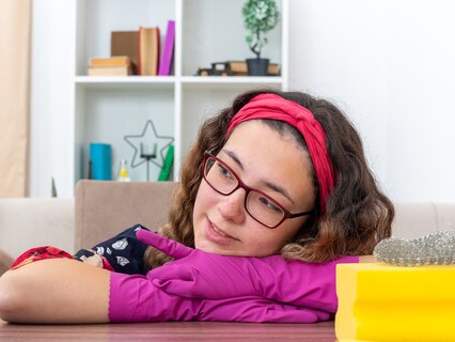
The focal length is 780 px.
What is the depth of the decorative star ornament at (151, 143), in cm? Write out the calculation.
Edge pixels: (123, 139), (174, 139)
Actual size ≈ 24.9 cm
Apparent size = 174 - 123 = 51 px
Depth = focal length · actual size / apparent size = 780 · 24.9 / 51 = 380.8 cm
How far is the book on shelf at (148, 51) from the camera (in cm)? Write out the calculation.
Edge pixels: (149, 26), (148, 76)
Actual size ≈ 22.7 cm
Apparent size = √((149 - 148)² + (76 - 26)²) = 50 px
Depth = focal length · actual size / apparent size = 780 · 22.7 / 50 = 354.1 cm
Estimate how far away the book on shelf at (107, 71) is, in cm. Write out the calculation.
Edge pixels: (87, 71), (131, 71)
Actual size ≈ 20.1 cm
Apparent size = 131 - 87 = 44 px
Depth = focal length · actual size / apparent size = 780 · 20.1 / 44 = 356.3 cm
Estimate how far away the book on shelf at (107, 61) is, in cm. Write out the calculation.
Edge pixels: (89, 62), (130, 60)
Actual size ≈ 19.1 cm
Apparent size = √((130 - 89)² + (62 - 60)²) = 41 px
Depth = focal length · actual size / apparent size = 780 · 19.1 / 41 = 363.4 cm
